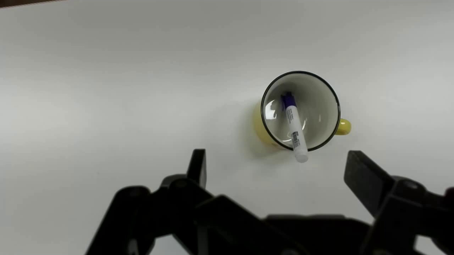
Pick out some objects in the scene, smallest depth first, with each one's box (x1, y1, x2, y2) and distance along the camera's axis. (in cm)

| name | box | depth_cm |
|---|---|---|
| white marker pen | [281, 92, 308, 163] | 28.1 |
| yellow mug | [253, 71, 351, 151] | 34.6 |

